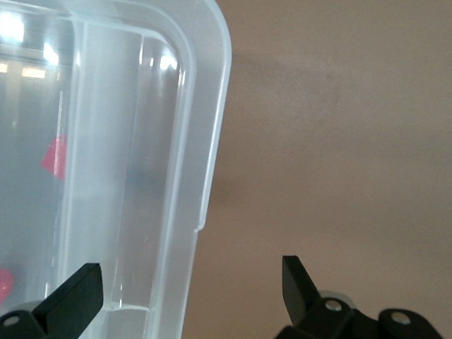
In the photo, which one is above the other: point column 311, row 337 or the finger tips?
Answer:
The finger tips
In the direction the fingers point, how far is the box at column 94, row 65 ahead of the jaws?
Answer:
4.4 inches
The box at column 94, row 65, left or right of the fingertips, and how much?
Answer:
3.5 inches left
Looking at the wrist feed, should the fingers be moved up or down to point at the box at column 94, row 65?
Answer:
Up
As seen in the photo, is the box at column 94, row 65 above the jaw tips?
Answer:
Yes
